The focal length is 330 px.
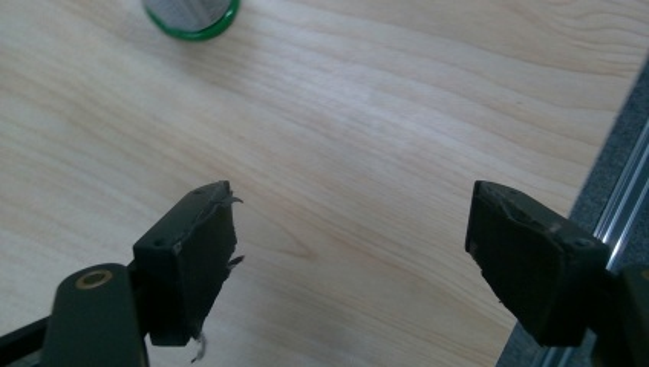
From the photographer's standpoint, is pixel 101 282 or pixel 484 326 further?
pixel 484 326

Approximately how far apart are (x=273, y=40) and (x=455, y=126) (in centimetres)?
8.6

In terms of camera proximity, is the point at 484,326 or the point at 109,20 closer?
the point at 109,20

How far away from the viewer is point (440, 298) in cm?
15.0

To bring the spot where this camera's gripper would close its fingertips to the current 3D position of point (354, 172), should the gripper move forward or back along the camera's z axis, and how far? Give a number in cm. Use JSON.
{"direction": "forward", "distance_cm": 3.2}

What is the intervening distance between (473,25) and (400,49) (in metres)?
0.04

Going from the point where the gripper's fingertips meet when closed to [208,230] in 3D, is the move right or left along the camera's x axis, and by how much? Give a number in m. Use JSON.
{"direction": "left", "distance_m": 0.036}

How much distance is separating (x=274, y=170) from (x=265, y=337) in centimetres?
7.3

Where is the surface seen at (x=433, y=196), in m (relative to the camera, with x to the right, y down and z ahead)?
(0.049, 0.006, 0.147)

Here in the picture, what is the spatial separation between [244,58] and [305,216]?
71 mm

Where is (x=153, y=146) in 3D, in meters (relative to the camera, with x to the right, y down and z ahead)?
(-0.070, -0.015, 0.137)

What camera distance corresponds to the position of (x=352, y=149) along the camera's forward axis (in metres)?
0.14

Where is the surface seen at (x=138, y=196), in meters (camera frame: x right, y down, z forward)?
(-0.077, 0.006, 0.138)

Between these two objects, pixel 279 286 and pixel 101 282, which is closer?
pixel 101 282

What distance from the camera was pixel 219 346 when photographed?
14.4 centimetres

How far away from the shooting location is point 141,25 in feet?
0.44

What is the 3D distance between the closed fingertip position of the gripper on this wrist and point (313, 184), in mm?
34

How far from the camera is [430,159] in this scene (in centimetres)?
14.6

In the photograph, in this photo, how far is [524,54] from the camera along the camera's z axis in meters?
0.15

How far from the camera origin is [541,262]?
6.7 cm

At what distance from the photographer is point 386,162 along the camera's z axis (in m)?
0.14

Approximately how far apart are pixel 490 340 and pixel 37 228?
0.20 meters

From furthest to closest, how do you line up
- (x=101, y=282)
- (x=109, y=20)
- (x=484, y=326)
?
1. (x=484, y=326)
2. (x=109, y=20)
3. (x=101, y=282)

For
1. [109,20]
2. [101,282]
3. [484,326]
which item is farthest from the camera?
[484,326]

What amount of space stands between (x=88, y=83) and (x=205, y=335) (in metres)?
0.12

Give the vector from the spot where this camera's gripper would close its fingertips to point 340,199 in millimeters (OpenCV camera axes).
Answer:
(-2, 1, 32)

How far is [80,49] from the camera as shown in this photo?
0.13m
